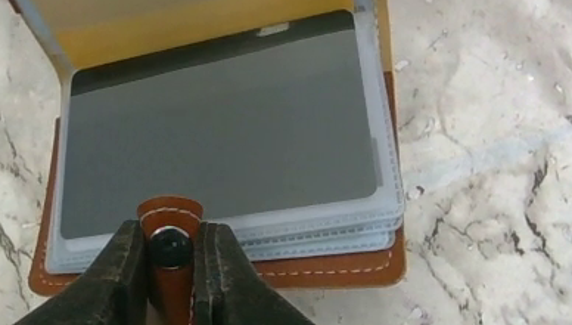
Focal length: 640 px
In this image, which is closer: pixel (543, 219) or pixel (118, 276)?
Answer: Pixel (118, 276)
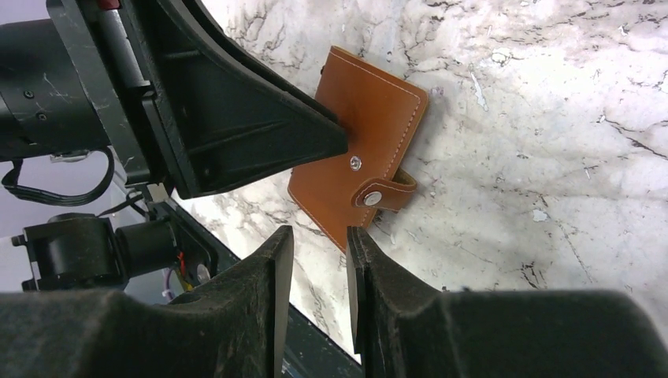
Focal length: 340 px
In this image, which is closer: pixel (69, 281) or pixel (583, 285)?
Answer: Pixel (583, 285)
